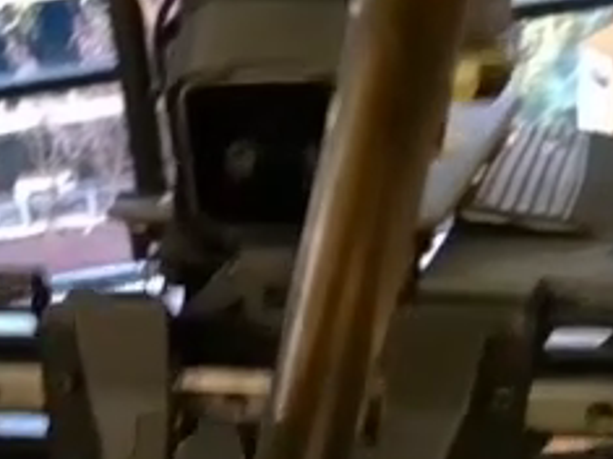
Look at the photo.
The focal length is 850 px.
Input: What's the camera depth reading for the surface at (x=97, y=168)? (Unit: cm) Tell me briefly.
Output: That's 334.3 centimetres.
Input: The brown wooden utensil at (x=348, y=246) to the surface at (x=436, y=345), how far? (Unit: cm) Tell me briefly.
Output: Roughly 11.5 centimetres.
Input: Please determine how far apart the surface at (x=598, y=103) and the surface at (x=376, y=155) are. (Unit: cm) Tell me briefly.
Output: Straight line: 327.3 centimetres.
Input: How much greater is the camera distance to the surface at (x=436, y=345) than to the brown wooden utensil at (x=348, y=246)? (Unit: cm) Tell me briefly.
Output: Approximately 11.0 centimetres.
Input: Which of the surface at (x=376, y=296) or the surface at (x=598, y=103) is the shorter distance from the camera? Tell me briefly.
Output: Going with the surface at (x=376, y=296).
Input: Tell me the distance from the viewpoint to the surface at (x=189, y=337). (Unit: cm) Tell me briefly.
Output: Roughly 20.2 centimetres.
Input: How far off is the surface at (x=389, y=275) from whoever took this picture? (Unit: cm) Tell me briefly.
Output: Roughly 6.9 centimetres from the viewpoint.
